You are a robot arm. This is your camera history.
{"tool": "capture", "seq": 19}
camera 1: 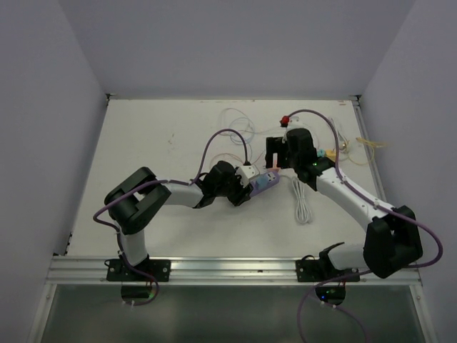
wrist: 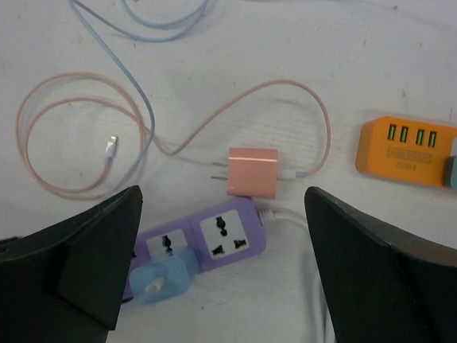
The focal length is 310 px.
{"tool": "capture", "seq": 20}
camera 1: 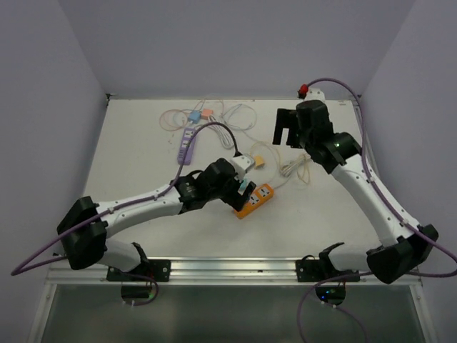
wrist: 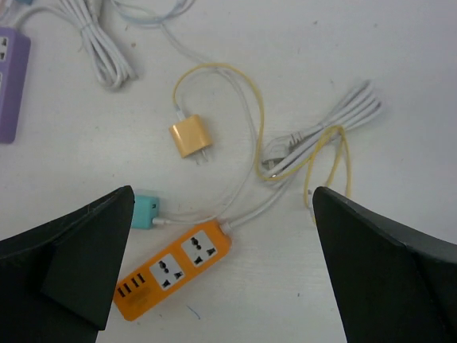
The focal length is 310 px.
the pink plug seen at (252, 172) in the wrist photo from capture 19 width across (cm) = 4.2
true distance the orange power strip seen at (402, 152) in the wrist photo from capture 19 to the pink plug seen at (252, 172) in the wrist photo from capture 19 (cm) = 12.0
